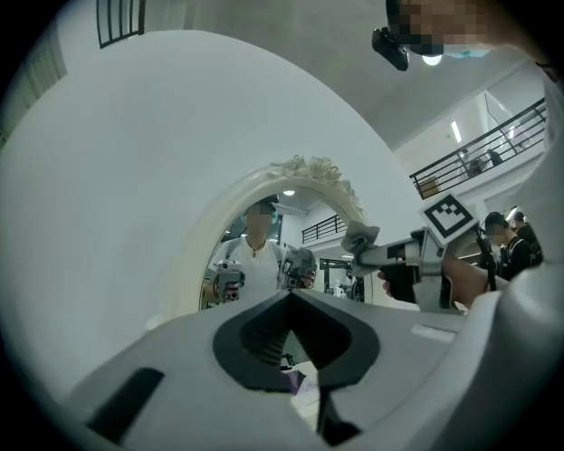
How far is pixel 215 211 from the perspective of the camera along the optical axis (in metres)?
0.220

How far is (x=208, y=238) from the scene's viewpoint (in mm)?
207

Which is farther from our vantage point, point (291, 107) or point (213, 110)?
point (291, 107)

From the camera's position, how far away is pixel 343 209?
1.278 ft

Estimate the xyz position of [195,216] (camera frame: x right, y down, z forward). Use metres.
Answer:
(-0.145, -0.014, 0.210)

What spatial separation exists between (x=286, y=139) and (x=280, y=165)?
11.7cm

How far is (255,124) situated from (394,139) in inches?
182.30

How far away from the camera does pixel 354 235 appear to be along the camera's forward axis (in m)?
0.228

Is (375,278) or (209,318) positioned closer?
(209,318)

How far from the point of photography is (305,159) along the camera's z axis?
0.333m

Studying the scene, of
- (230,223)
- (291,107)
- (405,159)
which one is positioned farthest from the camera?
(405,159)

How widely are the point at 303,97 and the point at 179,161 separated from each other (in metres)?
0.646

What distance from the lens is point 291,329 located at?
3.92 inches

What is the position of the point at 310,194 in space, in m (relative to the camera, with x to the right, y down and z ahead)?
(0.077, -0.086, 0.365)

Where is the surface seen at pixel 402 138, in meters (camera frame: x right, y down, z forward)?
(3.321, -2.431, 2.623)

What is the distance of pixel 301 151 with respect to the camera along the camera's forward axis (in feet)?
1.149

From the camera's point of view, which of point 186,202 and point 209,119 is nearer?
point 186,202

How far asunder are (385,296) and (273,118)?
2.139ft

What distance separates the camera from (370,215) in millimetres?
409

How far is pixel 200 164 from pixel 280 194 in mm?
184

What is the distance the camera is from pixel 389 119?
98.69 inches

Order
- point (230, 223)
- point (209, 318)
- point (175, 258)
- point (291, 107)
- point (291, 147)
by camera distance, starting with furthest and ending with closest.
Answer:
1. point (291, 107)
2. point (291, 147)
3. point (230, 223)
4. point (175, 258)
5. point (209, 318)

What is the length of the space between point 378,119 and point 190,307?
190.56 inches
